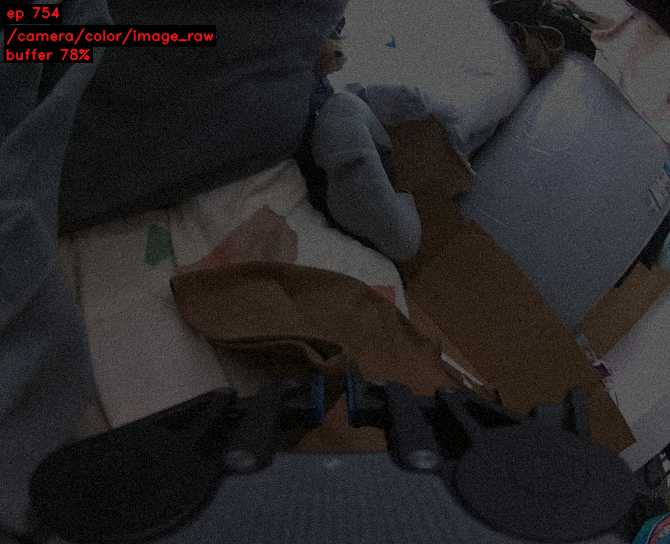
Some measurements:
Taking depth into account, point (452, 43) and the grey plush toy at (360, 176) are 425 millimetres apart.
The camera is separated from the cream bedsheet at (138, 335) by 188 millimetres.
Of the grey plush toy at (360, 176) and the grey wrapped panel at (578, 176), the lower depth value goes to the grey plush toy.
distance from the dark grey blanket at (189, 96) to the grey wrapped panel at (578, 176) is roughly 685 millimetres
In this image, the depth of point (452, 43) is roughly 446 millimetres.
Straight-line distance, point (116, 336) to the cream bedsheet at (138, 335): 18 millimetres.
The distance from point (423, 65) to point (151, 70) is 532 millimetres.
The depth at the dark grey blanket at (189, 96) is 205 millimetres.
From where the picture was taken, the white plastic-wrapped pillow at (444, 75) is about 455 millimetres away.
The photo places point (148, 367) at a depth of 176 millimetres.
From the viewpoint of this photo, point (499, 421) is 72 millimetres away.
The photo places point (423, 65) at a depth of 481 millimetres.
